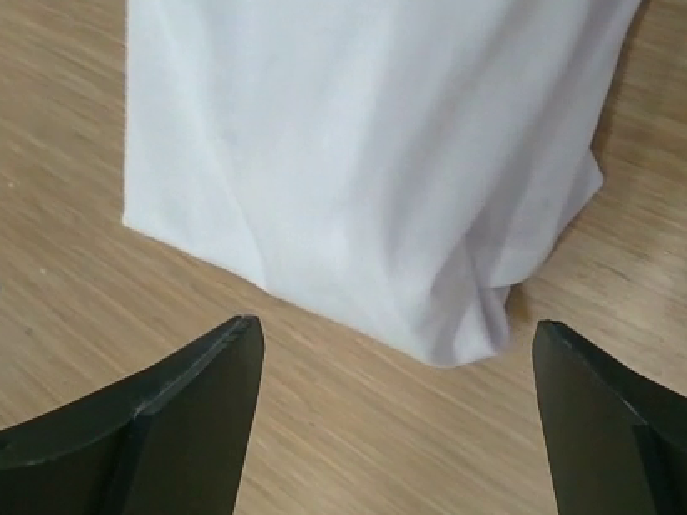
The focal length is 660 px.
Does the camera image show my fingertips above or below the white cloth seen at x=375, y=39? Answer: below
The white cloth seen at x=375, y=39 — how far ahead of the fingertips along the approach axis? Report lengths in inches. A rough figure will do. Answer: 4 inches
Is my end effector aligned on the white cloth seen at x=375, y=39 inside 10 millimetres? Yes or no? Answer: no
